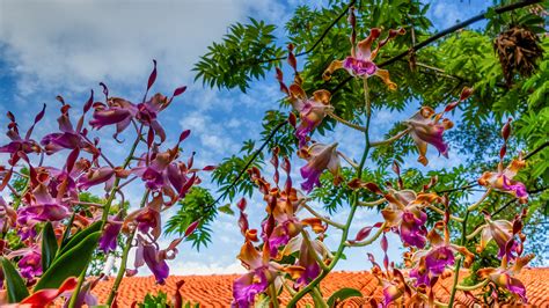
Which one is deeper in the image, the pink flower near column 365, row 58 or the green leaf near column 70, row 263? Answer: The pink flower
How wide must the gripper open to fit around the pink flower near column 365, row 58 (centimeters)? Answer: 6.3 centimetres
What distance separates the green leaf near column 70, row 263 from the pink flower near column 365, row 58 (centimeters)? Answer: 30.8 centimetres
